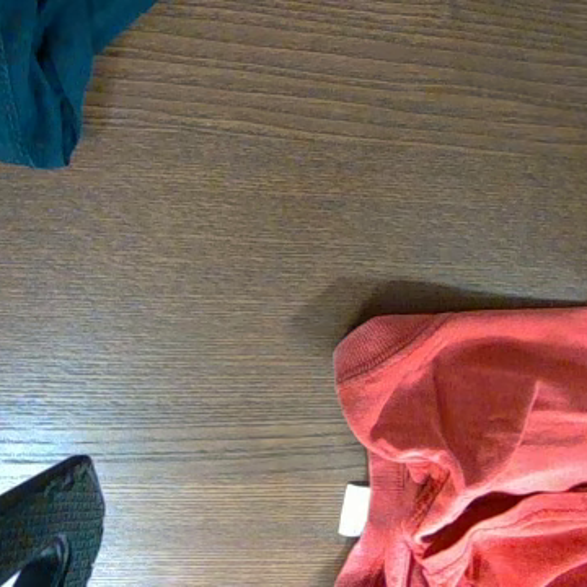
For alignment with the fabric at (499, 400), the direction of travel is right.
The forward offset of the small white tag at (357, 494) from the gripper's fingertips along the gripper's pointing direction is 14 cm.
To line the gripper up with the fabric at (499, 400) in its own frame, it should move 6 cm right and 8 cm down.
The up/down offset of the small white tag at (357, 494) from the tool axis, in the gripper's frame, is 15 cm down.
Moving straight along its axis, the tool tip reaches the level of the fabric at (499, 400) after 13 cm.
